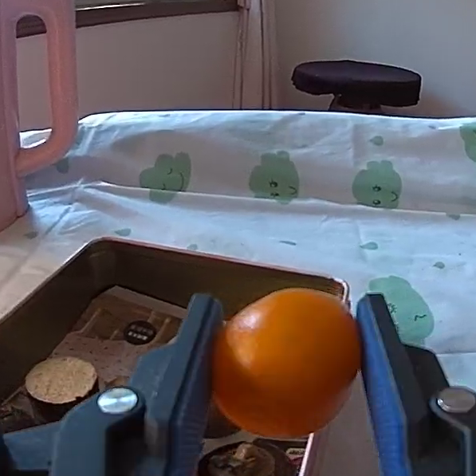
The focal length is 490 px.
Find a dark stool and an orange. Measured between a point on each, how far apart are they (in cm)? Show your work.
Dark stool: at (361, 87), depth ≈ 204.8 cm
Orange: at (285, 357), depth ≈ 9.8 cm
Difference in the image plane ≈ 55.6 cm
Depth difference = 204.8 − 9.8 = 195.0 cm
Distance = √(difference in the image plane² + depth difference²) = √(55.6² + 195.0²) = 202.8 cm
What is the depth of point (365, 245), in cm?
36.3
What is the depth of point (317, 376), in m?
0.098
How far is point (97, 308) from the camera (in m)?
0.267
